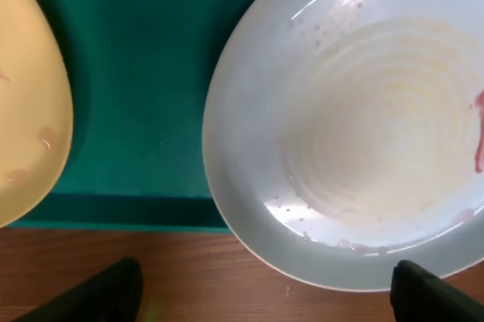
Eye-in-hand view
To point right at the teal tray at 141,45, I need to shift 5.7 cm to the left and 6.2 cm up.
The fingertips would draw even with the teal tray at 141,45 after a forward move of 7.5 cm.
